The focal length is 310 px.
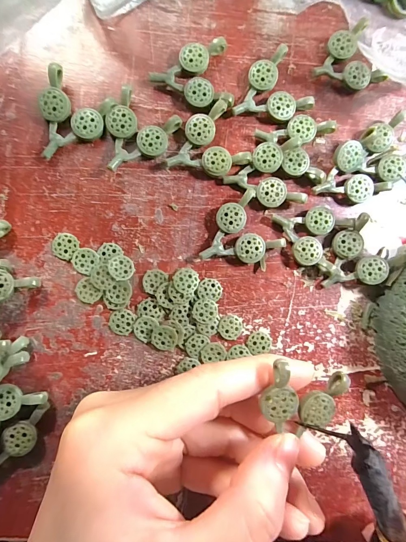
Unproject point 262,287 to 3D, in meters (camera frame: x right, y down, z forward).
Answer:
(0.029, 0.008, 0.149)

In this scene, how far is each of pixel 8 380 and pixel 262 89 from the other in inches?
7.00

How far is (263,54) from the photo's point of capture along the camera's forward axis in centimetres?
15.4

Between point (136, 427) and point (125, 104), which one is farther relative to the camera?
point (125, 104)

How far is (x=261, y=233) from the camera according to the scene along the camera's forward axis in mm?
150

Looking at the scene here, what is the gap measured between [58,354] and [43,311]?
0.020 metres

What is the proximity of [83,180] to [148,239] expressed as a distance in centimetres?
4.0

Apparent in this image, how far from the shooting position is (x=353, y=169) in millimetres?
150

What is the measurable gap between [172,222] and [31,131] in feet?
0.250

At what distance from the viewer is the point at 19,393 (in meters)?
0.129

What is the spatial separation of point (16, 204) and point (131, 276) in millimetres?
61

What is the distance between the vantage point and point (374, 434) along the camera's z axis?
15.1cm

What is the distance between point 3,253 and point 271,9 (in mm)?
176

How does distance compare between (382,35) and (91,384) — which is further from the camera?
(382,35)

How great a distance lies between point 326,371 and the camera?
15.0 cm

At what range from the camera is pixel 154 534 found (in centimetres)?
8.6

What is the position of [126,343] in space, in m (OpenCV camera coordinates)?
(-0.036, 0.033, 0.141)

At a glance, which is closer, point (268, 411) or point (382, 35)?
point (268, 411)

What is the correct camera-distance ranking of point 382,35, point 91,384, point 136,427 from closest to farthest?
point 136,427 < point 91,384 < point 382,35

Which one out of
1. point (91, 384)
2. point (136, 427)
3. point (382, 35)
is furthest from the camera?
point (382, 35)

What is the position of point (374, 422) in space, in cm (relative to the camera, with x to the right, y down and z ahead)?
(8.5, 7.5, 15.2)

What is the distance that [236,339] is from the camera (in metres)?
0.146

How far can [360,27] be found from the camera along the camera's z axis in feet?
0.493
